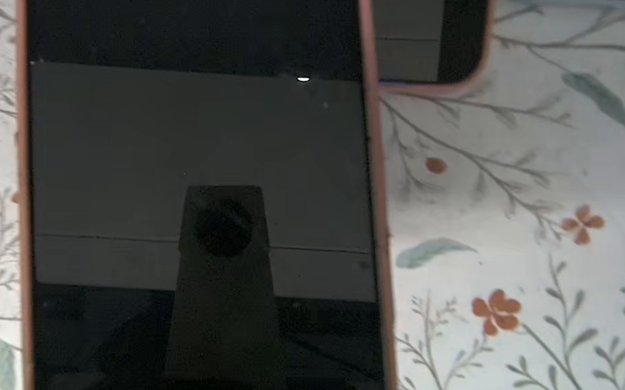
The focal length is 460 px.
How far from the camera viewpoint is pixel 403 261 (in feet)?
0.670

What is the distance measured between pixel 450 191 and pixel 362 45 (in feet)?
0.372

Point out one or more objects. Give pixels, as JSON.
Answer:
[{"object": "pink-cased dark-screened phone", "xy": [203, 222]}]

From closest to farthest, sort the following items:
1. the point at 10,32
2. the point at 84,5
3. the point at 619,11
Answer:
the point at 84,5
the point at 10,32
the point at 619,11

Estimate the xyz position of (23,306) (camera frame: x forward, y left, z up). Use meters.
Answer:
(0.087, 0.061, -0.022)

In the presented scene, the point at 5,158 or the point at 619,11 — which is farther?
the point at 619,11

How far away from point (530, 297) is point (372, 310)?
135mm

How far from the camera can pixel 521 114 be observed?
201 mm

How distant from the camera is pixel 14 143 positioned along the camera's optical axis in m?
0.177

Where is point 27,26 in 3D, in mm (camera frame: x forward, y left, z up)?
(88, 61, 34)

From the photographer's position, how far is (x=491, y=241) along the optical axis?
0.679 ft

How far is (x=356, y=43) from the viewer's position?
10.1 cm

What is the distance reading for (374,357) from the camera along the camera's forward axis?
0.101 metres

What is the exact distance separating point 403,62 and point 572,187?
0.278 feet

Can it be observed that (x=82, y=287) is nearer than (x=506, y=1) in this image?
Yes

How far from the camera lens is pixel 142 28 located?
0.092 meters

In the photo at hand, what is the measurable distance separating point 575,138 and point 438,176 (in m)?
0.053

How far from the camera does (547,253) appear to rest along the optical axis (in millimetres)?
210
